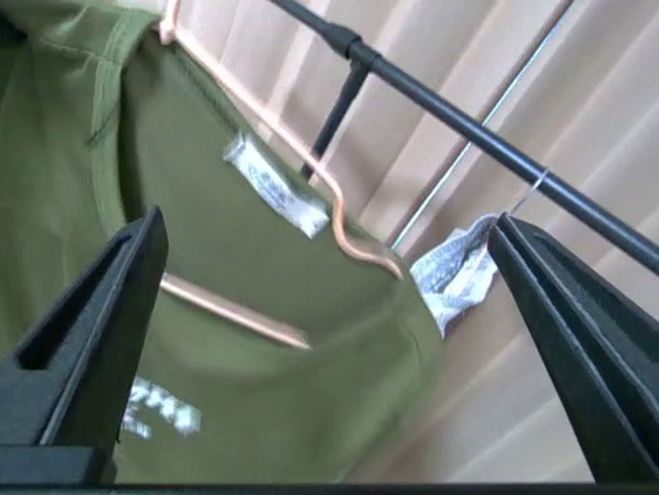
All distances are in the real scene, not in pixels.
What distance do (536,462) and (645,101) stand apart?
0.667 meters

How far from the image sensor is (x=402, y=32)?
0.723m

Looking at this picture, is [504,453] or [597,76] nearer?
[597,76]

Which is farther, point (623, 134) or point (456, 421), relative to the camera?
point (456, 421)

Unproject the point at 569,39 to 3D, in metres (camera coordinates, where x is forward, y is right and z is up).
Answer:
(0.615, 0.318, 0.277)

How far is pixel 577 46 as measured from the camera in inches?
24.12

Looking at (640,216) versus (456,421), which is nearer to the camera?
(640,216)

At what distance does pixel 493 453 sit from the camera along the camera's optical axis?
3.068 feet

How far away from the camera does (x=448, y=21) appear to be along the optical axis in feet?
2.211

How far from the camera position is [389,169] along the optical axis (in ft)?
2.604

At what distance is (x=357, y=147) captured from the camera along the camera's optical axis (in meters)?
0.809

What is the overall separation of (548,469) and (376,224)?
0.570 metres

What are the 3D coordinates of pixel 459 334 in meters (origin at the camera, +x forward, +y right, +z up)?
(0.885, 0.250, -0.169)

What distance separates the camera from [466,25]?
0.669 metres

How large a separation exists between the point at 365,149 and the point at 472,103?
0.188 meters

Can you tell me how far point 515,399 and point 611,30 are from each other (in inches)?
24.73

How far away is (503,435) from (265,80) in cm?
87.0

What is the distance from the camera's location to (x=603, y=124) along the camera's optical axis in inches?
25.01

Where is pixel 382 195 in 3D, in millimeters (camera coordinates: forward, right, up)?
(824, 95, 93)

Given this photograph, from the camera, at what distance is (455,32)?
0.678m

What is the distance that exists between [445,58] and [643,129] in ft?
0.930
